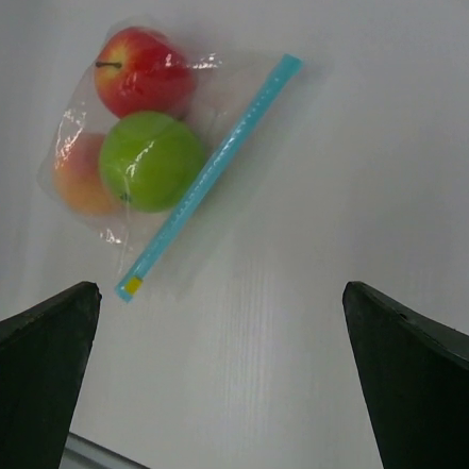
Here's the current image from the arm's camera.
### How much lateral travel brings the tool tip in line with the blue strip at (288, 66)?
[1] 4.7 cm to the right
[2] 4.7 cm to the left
1

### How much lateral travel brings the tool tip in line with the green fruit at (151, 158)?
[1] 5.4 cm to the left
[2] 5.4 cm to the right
1

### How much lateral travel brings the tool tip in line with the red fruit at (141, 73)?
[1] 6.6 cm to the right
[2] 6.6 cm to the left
2

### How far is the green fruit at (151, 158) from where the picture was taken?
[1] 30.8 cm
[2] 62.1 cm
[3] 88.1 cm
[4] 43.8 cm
1

